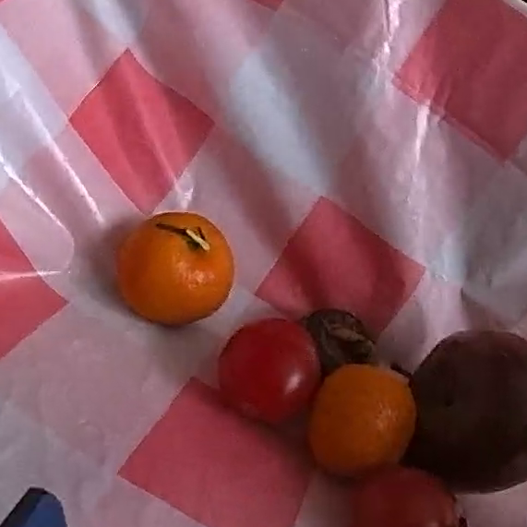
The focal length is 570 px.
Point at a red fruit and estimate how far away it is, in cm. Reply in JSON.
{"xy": [407, 515], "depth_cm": 17.3}
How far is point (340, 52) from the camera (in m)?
0.205
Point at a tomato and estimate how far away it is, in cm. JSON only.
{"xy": [269, 370], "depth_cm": 19.3}
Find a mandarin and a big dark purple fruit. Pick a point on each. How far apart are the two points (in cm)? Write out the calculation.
Mandarin: at (173, 270), depth ≈ 20.3 cm
Big dark purple fruit: at (492, 410), depth ≈ 18.7 cm
Difference across the image ≈ 12.3 cm
Depth difference = 20.3 − 18.7 = 1.6 cm
Straight-line distance = √(difference across the image² + depth difference²) = √(12.3² + 1.6²) = 12.4 cm
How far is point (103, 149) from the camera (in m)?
0.217
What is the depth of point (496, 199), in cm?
22.0
